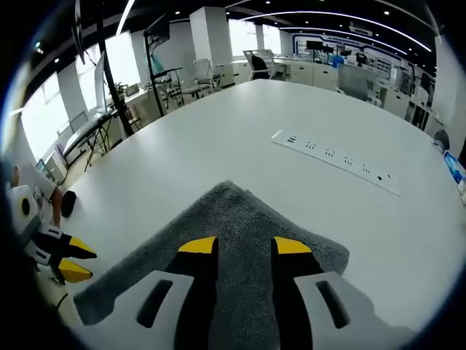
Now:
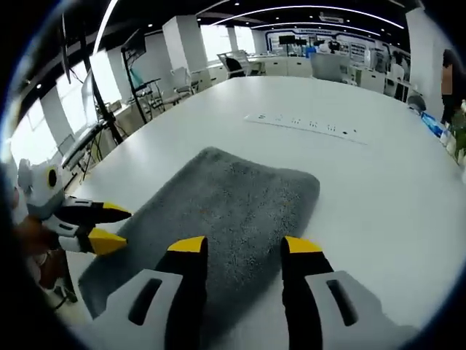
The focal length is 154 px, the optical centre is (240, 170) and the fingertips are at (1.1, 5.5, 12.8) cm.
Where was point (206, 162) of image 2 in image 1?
[223, 203]
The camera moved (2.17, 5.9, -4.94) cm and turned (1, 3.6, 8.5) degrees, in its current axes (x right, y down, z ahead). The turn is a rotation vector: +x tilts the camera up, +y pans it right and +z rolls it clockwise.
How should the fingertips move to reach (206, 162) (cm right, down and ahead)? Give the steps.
Same point in image 1: (223, 203)
Lens distortion: small
Without the rotation = (223, 203) rotated by (-1, -3.6, -8.5) degrees = (218, 209)
Shift in y = 209 - 162 = 47 px
Pixels from centre = 209 - 170 = 39 px
Depth = (focal length · move down - pixels from centre · move ahead) / shift = (154 · 5.9 - 39 · (-4.94)) / 47 = (908.6 - (-192.66)) / 47 = 1101.26 / 47 = 23.4 cm
Right of the camera ≈ -5.3 cm
Down from the camera ≈ -1.3 cm
From the fingertips = (right, down, depth) - fingertips = (-5.3, -1.3, 23.4) - (1.1, 5.5, 12.8) = (-6.4, -6.8, 10.6) cm
Between the fingers? no
